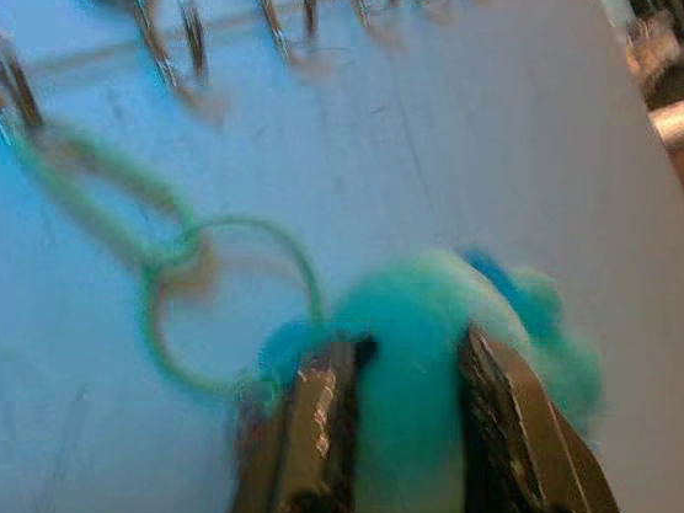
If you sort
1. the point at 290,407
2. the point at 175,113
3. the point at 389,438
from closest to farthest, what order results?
the point at 290,407 → the point at 389,438 → the point at 175,113

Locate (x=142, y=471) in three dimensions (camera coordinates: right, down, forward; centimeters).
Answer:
(-4.2, 4.5, 10.3)

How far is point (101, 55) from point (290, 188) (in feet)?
0.189

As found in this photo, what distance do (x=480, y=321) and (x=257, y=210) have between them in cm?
6.4

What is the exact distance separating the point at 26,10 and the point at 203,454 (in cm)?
10.7

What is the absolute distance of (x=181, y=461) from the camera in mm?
107

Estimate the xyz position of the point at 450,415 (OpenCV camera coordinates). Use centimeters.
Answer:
(2.2, 3.2, 10.0)

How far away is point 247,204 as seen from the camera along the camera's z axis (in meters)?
0.134

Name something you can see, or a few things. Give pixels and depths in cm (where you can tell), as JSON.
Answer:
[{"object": "fluffy turquoise pom-pom", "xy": [429, 337], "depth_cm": 10.7}, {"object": "round key ring", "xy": [231, 300]}]

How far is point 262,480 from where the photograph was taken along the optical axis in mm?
69

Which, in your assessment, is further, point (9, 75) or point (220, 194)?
point (220, 194)

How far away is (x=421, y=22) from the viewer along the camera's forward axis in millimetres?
202

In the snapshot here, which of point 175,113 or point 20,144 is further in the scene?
point 175,113

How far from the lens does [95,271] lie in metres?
0.108

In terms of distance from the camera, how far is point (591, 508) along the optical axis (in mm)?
65

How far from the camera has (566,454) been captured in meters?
0.072

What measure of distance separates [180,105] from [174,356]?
0.211 feet

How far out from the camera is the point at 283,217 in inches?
5.50
